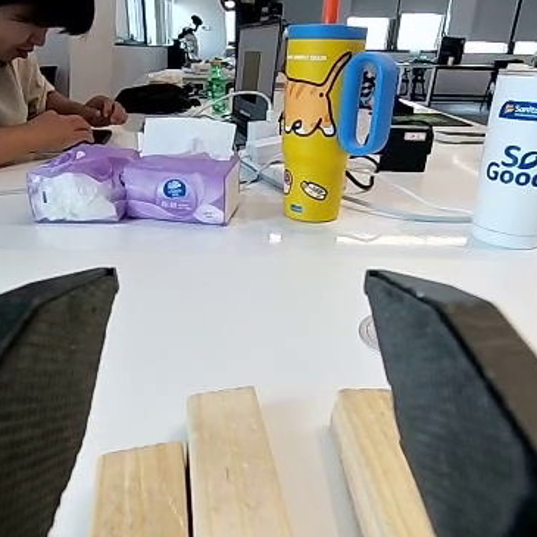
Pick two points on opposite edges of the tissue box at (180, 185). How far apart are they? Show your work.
Physical size ≈ 7.3 cm
Edges: (180, 156), (180, 221)
Size in pixels = 221 − 156 = 65 px
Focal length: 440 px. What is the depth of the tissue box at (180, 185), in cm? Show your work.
Depth = focal length × physical size ÷ size in pixels = 440 × 7.3 ÷ 65 = 49.4 cm
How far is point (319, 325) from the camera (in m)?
0.32
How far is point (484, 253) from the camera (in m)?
0.44
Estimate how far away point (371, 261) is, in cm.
41.9
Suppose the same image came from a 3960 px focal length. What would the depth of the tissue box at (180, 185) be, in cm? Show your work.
Depth = focal length × physical size ÷ size in pixels = 3960 × 7.3 ÷ 65 = 444.7 cm
